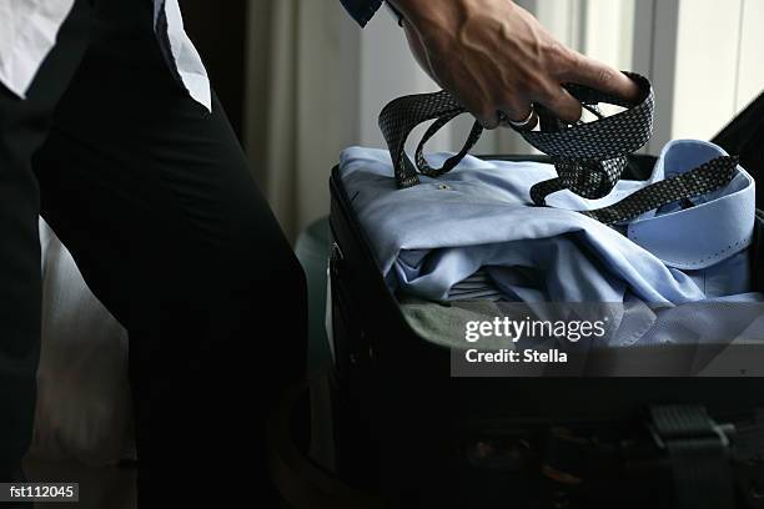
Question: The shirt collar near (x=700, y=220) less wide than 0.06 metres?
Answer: No

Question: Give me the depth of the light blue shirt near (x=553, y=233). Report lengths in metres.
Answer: 1.42

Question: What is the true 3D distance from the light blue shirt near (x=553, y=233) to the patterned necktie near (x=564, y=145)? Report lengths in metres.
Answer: 0.14

